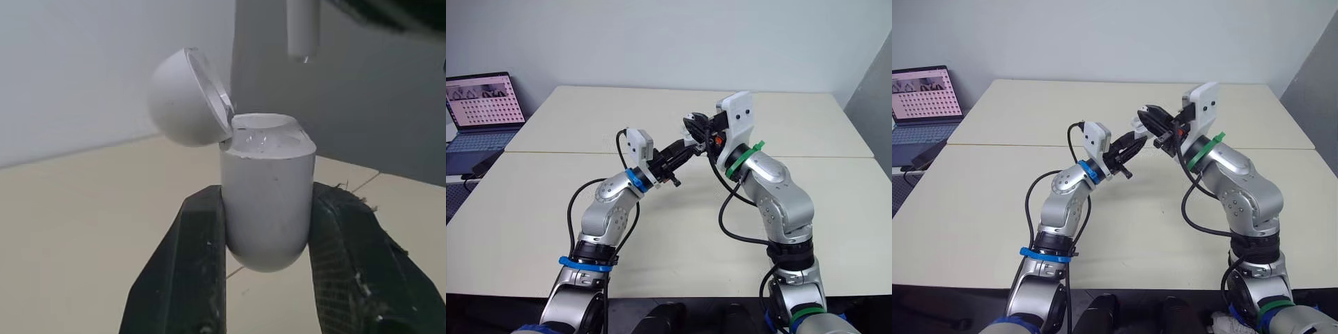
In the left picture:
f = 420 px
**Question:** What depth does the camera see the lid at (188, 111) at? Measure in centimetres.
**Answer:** 8.0

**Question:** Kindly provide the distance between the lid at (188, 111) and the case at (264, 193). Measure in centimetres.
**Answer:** 2.2

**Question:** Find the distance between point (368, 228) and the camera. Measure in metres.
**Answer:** 0.073

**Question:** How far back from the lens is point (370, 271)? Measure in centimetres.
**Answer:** 6.4

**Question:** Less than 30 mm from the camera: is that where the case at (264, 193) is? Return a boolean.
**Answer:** False

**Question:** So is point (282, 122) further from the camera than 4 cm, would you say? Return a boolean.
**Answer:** True

